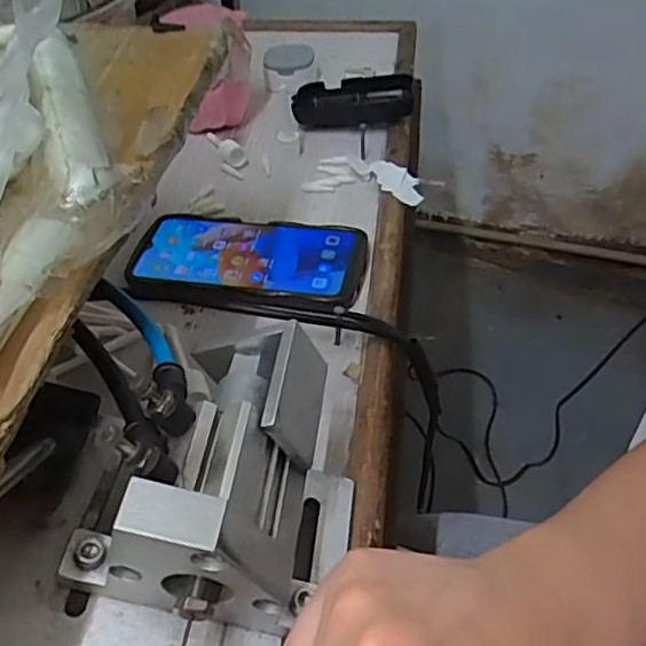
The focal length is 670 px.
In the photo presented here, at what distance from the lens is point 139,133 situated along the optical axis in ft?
1.09

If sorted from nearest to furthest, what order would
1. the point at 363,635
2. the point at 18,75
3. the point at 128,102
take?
the point at 363,635
the point at 18,75
the point at 128,102

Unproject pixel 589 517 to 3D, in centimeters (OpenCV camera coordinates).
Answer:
(9.6, 7.0, 24.1)

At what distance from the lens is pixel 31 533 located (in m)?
0.28

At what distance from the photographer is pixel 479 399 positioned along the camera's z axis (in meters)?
1.33

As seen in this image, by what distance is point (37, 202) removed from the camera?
29.4 cm

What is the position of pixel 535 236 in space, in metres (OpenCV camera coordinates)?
(0.484, -0.197, 1.518)

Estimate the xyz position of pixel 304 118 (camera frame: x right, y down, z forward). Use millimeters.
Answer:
(-18, -196, 640)

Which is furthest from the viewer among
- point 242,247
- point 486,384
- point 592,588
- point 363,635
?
point 486,384

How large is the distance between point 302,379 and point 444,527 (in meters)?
0.33

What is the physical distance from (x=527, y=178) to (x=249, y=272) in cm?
109.2

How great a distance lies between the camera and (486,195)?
1.52 metres

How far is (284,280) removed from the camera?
1.515ft

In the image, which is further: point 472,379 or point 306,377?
point 472,379

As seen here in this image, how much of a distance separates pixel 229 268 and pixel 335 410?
145mm

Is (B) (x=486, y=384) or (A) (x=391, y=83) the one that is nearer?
(A) (x=391, y=83)

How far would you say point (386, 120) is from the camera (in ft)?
2.03

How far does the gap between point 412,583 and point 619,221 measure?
1336 millimetres

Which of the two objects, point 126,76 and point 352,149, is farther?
point 352,149

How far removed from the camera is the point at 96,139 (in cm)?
32.0

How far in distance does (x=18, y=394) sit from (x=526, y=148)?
1444 mm

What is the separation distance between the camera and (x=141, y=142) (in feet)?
1.07
